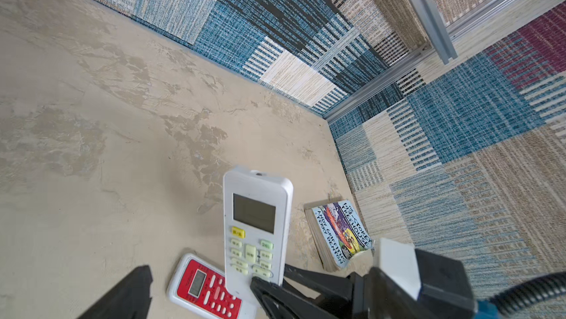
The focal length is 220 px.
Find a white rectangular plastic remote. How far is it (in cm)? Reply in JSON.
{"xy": [258, 194], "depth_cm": 16.1}
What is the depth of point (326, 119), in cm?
86.0
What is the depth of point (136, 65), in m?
0.391
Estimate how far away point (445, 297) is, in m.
0.119
